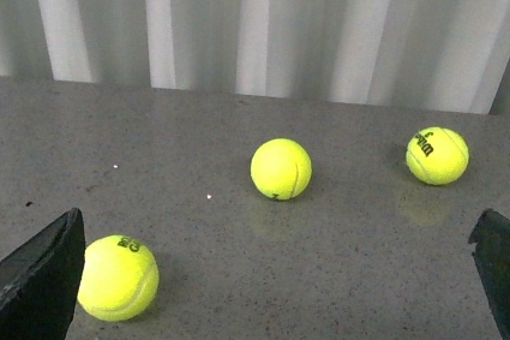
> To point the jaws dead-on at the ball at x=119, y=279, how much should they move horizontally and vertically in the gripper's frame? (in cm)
left: 9.4 centimeters; down: 20.9 centimeters
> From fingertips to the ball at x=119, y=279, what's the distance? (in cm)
29.1 centimeters
